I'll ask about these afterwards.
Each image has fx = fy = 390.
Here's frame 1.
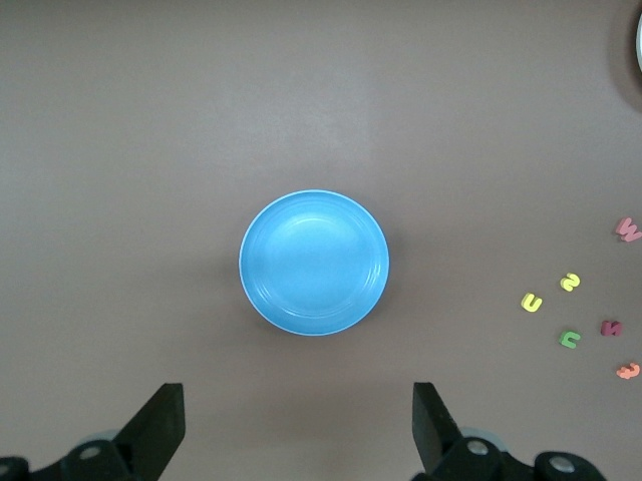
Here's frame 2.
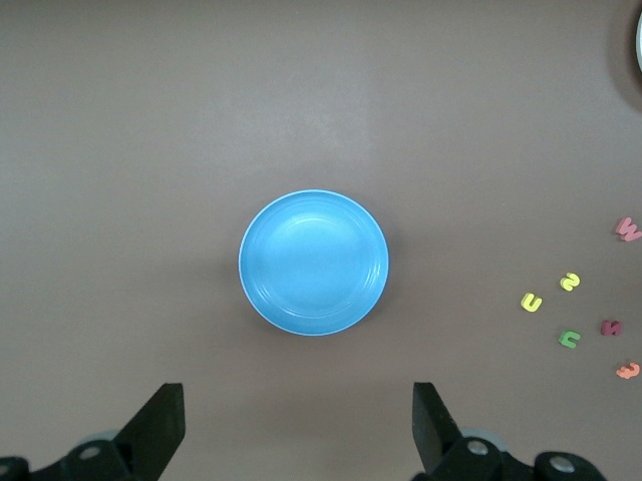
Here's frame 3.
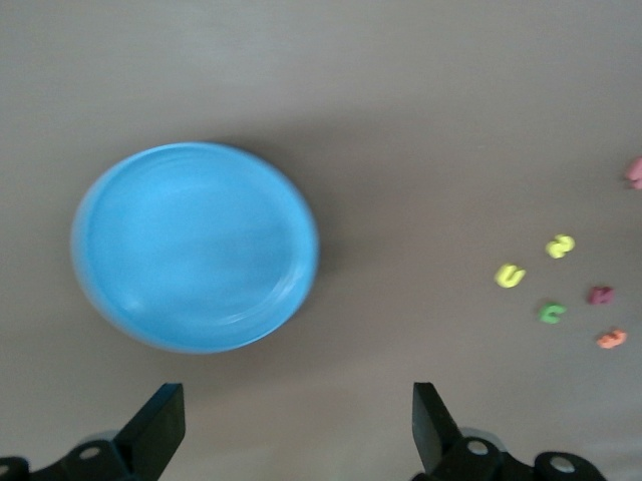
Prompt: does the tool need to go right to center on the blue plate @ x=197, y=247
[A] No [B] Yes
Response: A

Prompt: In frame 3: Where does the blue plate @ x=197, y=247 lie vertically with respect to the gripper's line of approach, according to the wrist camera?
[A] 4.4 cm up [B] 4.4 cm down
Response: A

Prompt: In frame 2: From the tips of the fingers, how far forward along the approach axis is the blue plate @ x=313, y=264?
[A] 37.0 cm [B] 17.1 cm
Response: A

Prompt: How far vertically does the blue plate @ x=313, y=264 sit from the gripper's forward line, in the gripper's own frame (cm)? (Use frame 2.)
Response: 0.4 cm up

